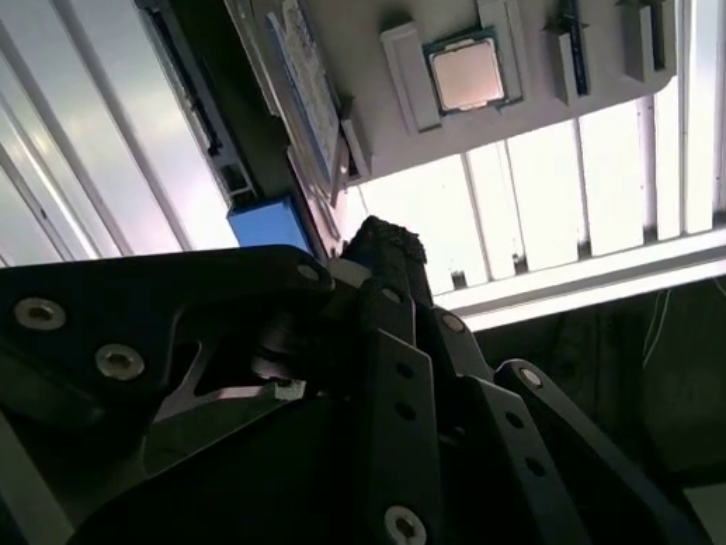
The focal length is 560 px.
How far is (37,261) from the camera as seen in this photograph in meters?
0.36

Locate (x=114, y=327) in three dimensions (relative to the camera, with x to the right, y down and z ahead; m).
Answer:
(-0.035, 0.008, 0.078)

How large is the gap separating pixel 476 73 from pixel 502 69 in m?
0.01

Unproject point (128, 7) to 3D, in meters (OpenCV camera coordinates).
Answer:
(-0.120, -0.136, 0.284)

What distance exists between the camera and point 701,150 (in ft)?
1.05

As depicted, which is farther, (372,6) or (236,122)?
(372,6)

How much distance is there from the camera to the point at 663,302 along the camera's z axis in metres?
1.32

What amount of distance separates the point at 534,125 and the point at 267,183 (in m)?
0.19

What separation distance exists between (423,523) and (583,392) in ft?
5.04

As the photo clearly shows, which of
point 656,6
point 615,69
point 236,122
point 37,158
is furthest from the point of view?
point 37,158

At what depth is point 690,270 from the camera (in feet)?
1.17

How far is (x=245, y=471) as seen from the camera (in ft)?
0.24

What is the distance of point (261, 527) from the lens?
0.07 m

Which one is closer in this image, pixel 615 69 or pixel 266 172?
pixel 266 172

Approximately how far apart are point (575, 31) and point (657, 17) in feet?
0.12

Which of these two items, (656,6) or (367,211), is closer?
(656,6)

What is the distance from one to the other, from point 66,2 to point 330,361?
0.27 meters

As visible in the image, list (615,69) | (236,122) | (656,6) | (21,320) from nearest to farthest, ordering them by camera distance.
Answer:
1. (21,320)
2. (236,122)
3. (656,6)
4. (615,69)

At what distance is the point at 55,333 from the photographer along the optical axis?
0.07 metres

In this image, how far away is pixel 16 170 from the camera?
13.00 inches

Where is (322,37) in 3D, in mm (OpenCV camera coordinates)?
(-20, -118, 281)

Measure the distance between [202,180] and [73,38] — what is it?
0.323 ft

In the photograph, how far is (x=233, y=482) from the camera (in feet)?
0.23
